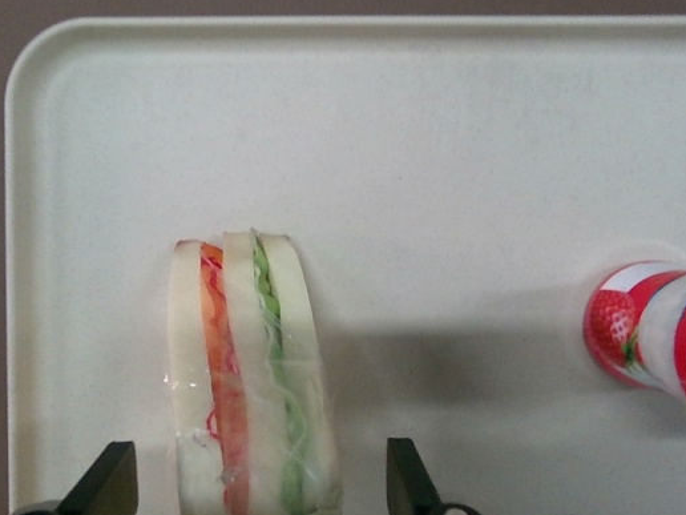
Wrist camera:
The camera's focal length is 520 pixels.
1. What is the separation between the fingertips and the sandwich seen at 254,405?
17 mm
